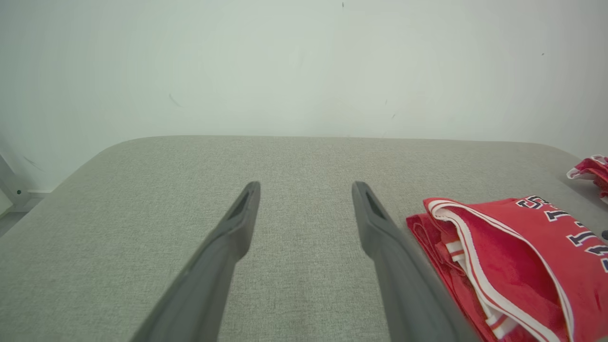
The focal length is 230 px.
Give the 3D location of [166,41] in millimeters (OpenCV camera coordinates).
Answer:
(-296, -267, 500)

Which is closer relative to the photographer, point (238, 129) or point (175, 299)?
point (175, 299)

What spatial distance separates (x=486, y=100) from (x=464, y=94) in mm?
79

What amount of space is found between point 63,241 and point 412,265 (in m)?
0.334

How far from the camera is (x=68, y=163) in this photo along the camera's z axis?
62.7 cm

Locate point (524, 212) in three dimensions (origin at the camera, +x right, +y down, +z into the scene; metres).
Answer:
(0.244, 0.053, 0.246)

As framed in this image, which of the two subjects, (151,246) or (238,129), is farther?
(238,129)

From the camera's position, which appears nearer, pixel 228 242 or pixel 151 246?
pixel 228 242

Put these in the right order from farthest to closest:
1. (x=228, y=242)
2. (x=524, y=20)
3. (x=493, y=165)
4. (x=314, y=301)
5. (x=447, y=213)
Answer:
(x=524, y=20) → (x=493, y=165) → (x=447, y=213) → (x=314, y=301) → (x=228, y=242)

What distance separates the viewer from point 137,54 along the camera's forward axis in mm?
508

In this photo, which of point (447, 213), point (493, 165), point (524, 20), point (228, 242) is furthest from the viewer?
point (524, 20)

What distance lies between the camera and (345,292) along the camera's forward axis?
204mm

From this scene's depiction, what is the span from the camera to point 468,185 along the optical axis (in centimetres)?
33.9

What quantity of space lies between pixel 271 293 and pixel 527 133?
93.5 cm

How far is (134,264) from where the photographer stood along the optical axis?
0.701 ft

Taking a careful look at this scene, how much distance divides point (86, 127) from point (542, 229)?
2.911 feet

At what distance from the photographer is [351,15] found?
20.02 inches

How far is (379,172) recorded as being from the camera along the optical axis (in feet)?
1.160

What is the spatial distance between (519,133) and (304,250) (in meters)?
0.867

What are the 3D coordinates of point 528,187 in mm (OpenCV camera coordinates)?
(354, 37, 351)

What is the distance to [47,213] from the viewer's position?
0.892 ft

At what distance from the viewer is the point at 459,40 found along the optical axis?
557mm

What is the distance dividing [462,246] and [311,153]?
244 millimetres
